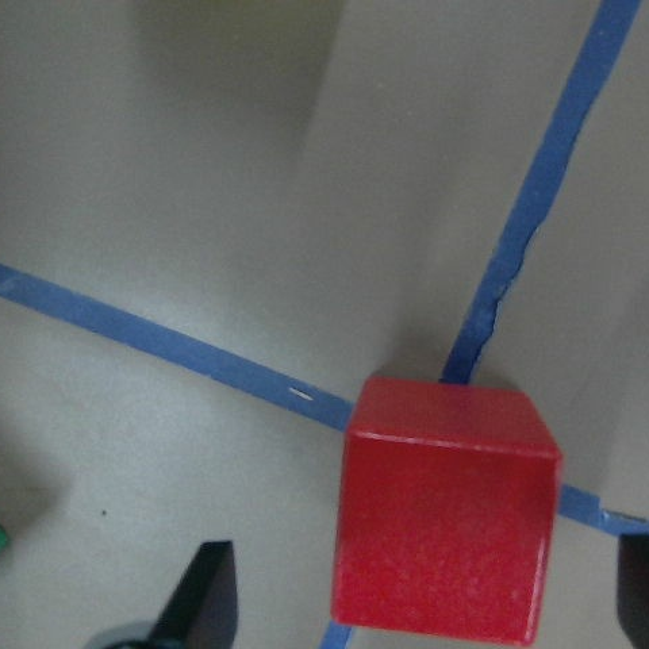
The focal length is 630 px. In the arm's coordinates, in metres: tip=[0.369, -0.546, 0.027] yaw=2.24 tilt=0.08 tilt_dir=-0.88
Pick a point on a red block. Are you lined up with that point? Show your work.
Red block: at (449, 492)
Where the gripper would land: (422, 550)
Gap right in the picture ≈ 0.006 m
Gap up in the picture ≈ 0.022 m
Picture right, in the arm's axes = (cos(yaw), sin(yaw)) = (cos(2.24), sin(2.24)) = (-0.620, 0.784)
Picture up, in the arm's axes = (-sin(yaw), cos(yaw)) = (-0.784, -0.620)
Move = gap right · picture right + gap up · picture up = 0.006 · (-0.620, 0.784) + 0.022 · (-0.784, -0.620) = (-0.021, -0.009) m
New position = tip + move = (0.369, -0.546) + (-0.021, -0.009) = (0.348, -0.555) m
Distance to move = √((-0.021)² + (-0.009)²) = 0.023 m
Lined up (within 0.02 m)? 0.023 ≥ 0.02, so no
